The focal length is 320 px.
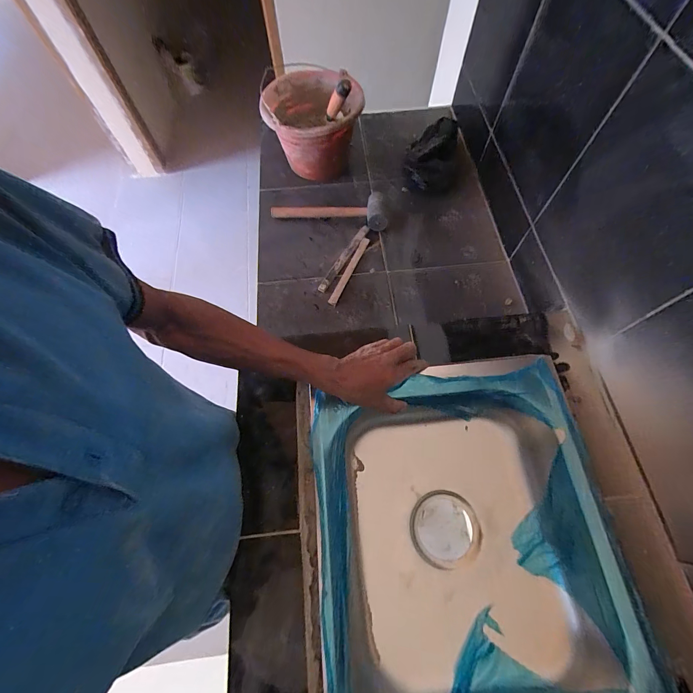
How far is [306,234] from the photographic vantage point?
83.7cm

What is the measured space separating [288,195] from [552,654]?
3.402 ft

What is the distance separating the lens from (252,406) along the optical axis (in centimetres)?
51.5

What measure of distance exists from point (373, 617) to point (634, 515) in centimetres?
40.5

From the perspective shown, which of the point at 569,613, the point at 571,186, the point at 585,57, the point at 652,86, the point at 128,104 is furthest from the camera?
the point at 128,104

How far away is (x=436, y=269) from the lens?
0.74 m

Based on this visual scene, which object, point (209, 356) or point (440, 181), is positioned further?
point (440, 181)

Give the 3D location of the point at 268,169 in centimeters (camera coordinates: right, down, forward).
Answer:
(-24.6, -56.0, 102.2)

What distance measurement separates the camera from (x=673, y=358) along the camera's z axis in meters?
0.43

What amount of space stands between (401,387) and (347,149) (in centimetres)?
65.9

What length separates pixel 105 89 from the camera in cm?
182.9

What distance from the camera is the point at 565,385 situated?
20.56 inches

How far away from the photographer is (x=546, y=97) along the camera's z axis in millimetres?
840

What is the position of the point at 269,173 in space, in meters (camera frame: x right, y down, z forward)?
(-0.248, -0.556, 1.038)

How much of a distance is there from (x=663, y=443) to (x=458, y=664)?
42.6 centimetres

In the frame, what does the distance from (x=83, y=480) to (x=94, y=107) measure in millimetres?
2714

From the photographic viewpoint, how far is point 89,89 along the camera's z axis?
1847mm

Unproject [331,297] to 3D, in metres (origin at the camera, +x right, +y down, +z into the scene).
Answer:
(-0.033, -0.110, 0.721)

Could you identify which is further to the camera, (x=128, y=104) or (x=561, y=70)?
(x=128, y=104)

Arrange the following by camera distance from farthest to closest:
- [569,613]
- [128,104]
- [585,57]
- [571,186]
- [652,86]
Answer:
[128,104] > [585,57] > [571,186] > [569,613] > [652,86]

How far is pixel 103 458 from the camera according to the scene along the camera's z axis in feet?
0.60

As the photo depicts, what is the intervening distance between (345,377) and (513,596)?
43.3cm
